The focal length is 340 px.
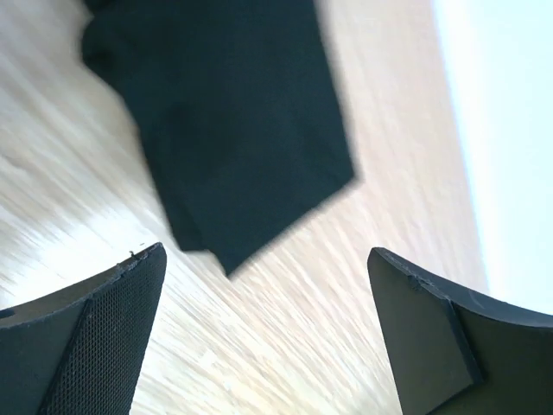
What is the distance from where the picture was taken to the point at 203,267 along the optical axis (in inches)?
11.80

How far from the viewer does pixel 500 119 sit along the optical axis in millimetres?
500

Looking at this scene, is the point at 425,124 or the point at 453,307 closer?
the point at 453,307

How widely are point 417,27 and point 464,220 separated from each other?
1.187 ft

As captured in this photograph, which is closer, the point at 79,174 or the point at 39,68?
the point at 39,68

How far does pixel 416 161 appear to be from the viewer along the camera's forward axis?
47.6 centimetres

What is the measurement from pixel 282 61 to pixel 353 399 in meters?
0.483

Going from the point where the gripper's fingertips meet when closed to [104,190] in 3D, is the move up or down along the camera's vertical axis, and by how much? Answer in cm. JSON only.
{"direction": "up", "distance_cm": 3.1}

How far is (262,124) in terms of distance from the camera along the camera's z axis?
28.6cm

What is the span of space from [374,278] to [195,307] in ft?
0.678

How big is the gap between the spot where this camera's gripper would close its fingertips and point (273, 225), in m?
0.173

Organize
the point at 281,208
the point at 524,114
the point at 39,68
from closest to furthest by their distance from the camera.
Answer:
the point at 39,68 < the point at 281,208 < the point at 524,114

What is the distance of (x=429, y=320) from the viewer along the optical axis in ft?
0.307

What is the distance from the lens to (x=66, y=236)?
227 mm

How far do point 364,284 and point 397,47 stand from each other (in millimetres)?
300

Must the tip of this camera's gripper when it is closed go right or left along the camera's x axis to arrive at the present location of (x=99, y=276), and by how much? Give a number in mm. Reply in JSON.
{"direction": "left", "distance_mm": 52}

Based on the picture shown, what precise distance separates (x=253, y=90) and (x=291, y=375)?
32.7 cm

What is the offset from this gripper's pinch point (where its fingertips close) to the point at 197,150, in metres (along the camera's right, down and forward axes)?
(-0.057, -0.063, 0.108)

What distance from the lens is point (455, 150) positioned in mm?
542

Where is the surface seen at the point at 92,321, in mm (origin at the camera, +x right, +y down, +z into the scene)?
(-48, 29, 86)

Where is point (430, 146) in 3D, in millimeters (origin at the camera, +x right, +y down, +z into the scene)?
(224, -92, 492)

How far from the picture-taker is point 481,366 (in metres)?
0.071

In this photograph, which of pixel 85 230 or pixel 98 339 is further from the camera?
pixel 85 230

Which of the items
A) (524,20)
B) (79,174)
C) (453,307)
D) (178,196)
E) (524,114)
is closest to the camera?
(453,307)

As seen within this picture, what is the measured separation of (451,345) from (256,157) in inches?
8.93

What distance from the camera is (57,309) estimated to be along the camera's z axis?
0.078 metres

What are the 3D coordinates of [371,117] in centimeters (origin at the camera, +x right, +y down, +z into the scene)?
(11.0, -10.8, 39.6)
